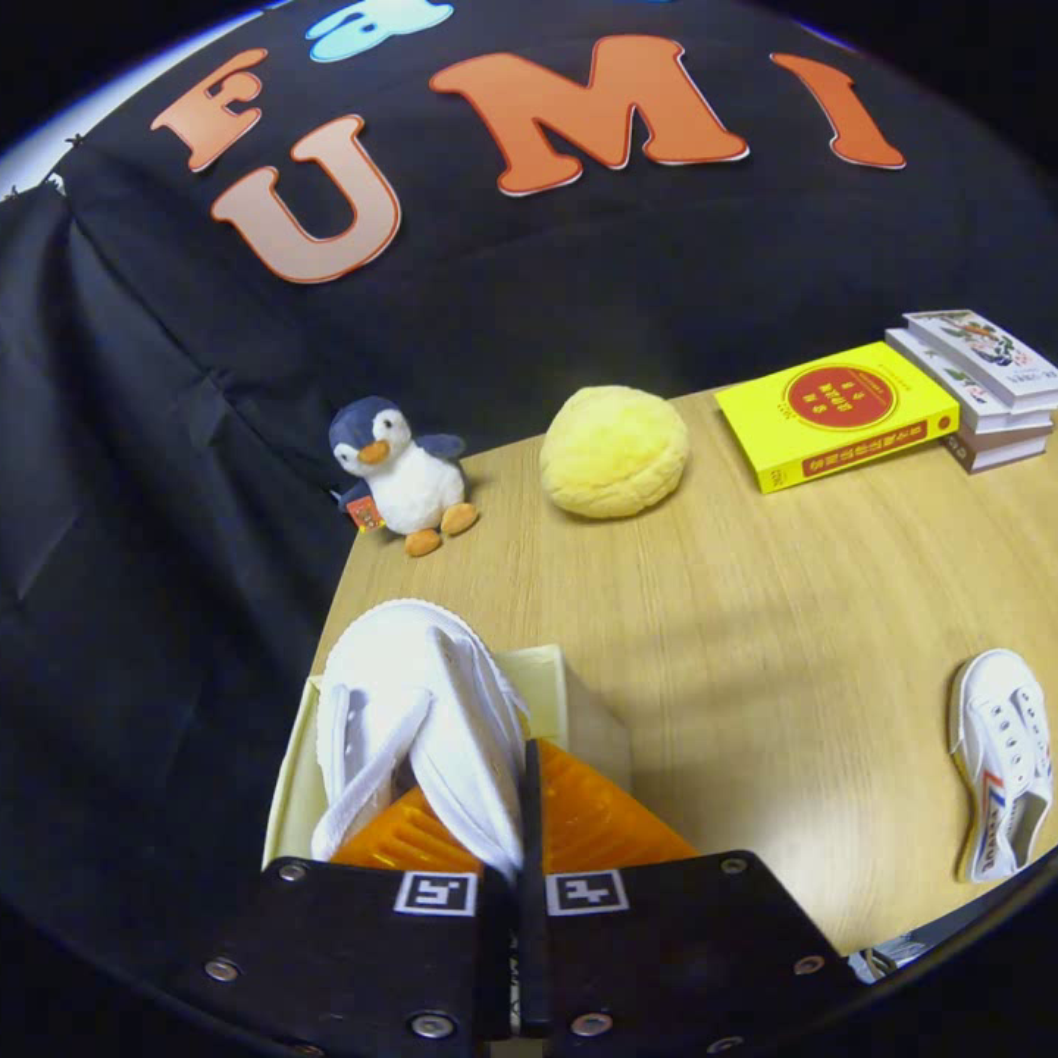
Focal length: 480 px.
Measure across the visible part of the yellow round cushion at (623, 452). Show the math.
True span ≈ 15.7 cm
Endpoints: (540, 452), (691, 452)
Span in pixels = 691 - 540 = 151 px
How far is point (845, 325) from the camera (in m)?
0.51
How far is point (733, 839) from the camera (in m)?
0.26
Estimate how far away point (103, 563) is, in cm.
58.6
